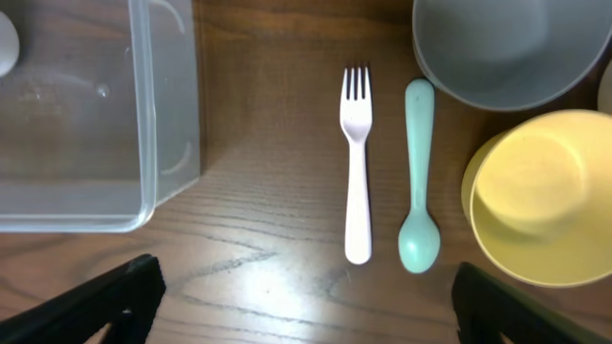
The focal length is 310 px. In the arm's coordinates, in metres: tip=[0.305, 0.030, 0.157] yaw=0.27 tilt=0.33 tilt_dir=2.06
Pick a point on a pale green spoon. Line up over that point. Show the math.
Pale green spoon: at (419, 234)
Spot straight below the gripper: (318, 190)
Gap right in the picture ≈ 0.085 m
Gap up in the picture ≈ -0.035 m
Picture right, in the arm's axes = (cos(yaw), sin(yaw)) = (cos(0.27), sin(0.27)) = (0.964, 0.267)
Picture up, in the arm's axes = (-sin(yaw), cos(yaw)) = (-0.267, 0.964)
Move = gap right × picture right + gap up × picture up = 0.085 × (0.964, 0.267) + (-0.035) × (-0.267, 0.964) = (0.091, -0.011) m
Goal = tip + move = (0.305, 0.030) + (0.091, -0.011) = (0.396, 0.019) m
Distance to move = √(0.091² + (-0.011)²) = 0.092 m
Lined up before the move (within 0.02 m)? 0.092 ≥ 0.02, so no
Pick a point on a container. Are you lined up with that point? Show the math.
Container: at (100, 116)
Spot straight below the gripper: (318, 190)
Gap right in the picture ≈ -0.191 m
Gap up in the picture ≈ 0.062 m
Picture right, in the arm's axes = (cos(yaw), sin(yaw)) = (cos(0.27), sin(0.27)) = (0.964, 0.267)
Picture up, in the arm's axes = (-sin(yaw), cos(yaw)) = (-0.267, 0.964)
Move = gap right × picture right + gap up × picture up = -0.191 × (0.964, 0.267) + 0.062 × (-0.267, 0.964) = (-0.201, 0.009) m
Goal = tip + move = (0.305, 0.030) + (-0.201, 0.009) = (0.104, 0.039) m
Distance to move = √((-0.201)² + 0.009²) = 0.201 m
Lined up (within 0.02 m)? 0.201 ≥ 0.02, so no
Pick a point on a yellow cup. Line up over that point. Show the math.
Yellow cup: at (536, 185)
Spot straight below the gripper: (318, 190)
Gap right in the picture ≈ 0.176 m
Gap up in the picture ≈ 0.008 m
Picture right, in the arm's axes = (cos(yaw), sin(yaw)) = (cos(0.27), sin(0.27)) = (0.964, 0.267)
Picture up, in the arm's axes = (-sin(yaw), cos(yaw)) = (-0.267, 0.964)
Move = gap right × picture right + gap up × picture up = 0.176 × (0.964, 0.267) + 0.008 × (-0.267, 0.964) = (0.168, 0.055) m
Goal = tip + move = (0.305, 0.030) + (0.168, 0.055) = (0.473, 0.085) m
Distance to move = √(0.168² + 0.055²) = 0.177 m
Lined up before the move (within 0.02 m)? 0.177 ≥ 0.02, so no
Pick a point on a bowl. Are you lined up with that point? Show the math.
Bowl: at (507, 53)
Spot straight below the gripper: (318, 190)
Gap right in the picture ≈ 0.143 m
Gap up in the picture ≈ 0.111 m
Picture right, in the arm's axes = (cos(yaw), sin(yaw)) = (cos(0.27), sin(0.27)) = (0.964, 0.267)
Picture up, in the arm's axes = (-sin(yaw), cos(yaw)) = (-0.267, 0.964)
Move = gap right × picture right + gap up × picture up = 0.143 × (0.964, 0.267) + 0.111 × (-0.267, 0.964) = (0.108, 0.145) m
Goal = tip + move = (0.305, 0.030) + (0.108, 0.145) = (0.413, 0.175) m
Distance to move = √(0.108² + 0.145²) = 0.181 m
Lined up (within 0.02 m)? 0.181 ≥ 0.02, so no
